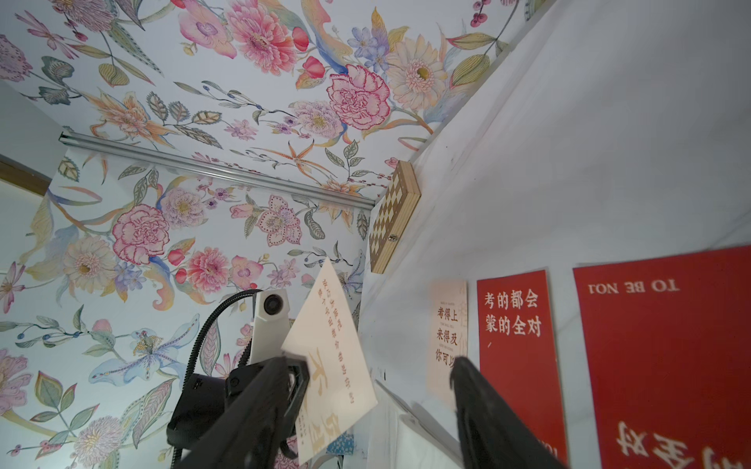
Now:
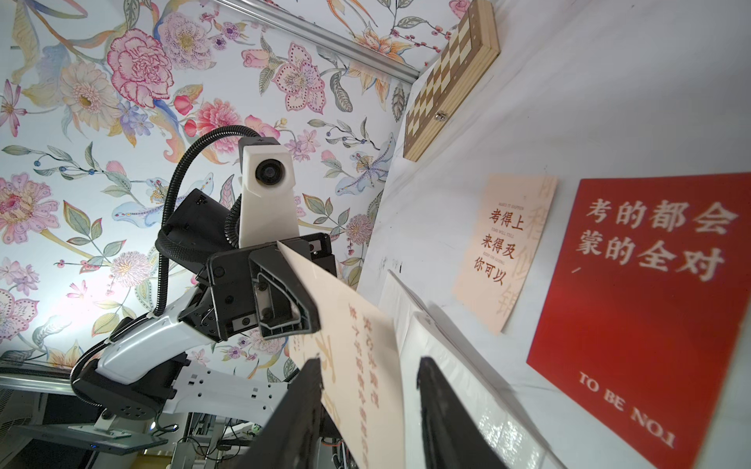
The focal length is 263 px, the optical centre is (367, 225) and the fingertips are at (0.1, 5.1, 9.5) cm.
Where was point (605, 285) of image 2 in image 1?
[504, 352]
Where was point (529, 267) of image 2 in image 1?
[466, 349]
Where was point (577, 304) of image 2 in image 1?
[495, 370]
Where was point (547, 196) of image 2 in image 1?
[464, 293]
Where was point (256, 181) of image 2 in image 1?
[265, 312]
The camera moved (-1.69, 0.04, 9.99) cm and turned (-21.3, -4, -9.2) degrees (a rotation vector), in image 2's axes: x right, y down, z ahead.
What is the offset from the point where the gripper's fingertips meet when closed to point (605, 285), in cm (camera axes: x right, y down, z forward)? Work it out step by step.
Same point in image 1: (504, 352)
Lens distortion: small
With the camera's turn undone = (504, 352) rotated by (21.3, 4, 9.2) degrees = (498, 268)
Parallax in x = 498 − 605 = -107 px
Pixels from centre = 498 − 367 = 131 px
Depth = (focal length × move right − pixels from centre × move ahead) ÷ parallax = (263 × (-1.69) − 131 × 9.99) ÷ (-107) = (-444.47 − 1308.69) ÷ (-107) = -1753.16 ÷ (-107) = 16.4 cm
Right of the camera ≈ 14.9 cm
Down from the camera ≈ 3.6 cm
From the fingertips = (right, down, depth) − fingertips = (14.9, 3.6, 16.4) − (0.1, 5.1, 9.5) = (14.8, -1.5, 6.9) cm
Between the fingers? no
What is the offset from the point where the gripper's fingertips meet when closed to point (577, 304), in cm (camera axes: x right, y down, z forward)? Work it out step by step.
Same point in image 1: (495, 370)
Lens distortion: small
With the camera's turn undone = (495, 370) rotated by (21.3, 4, 9.2) degrees = (485, 280)
Parallax in x = 485 − 577 = -92 px
Pixels from centre = 485 − 367 = 118 px
Depth = (focal length × move right − pixels from centre × move ahead) ÷ parallax = (263 × (-1.69) − 118 × 9.99) ÷ (-92) = (-444.47 − 1178.82) ÷ (-92) = -1623.29 ÷ (-92) = 17.6 cm
Right of the camera ≈ 14.1 cm
Down from the camera ≈ 5.0 cm
From the fingertips = (right, down, depth) − fingertips = (14.1, 5.0, 17.6) − (0.1, 5.1, 9.5) = (14.0, -0.1, 8.1) cm
Between the fingers? no
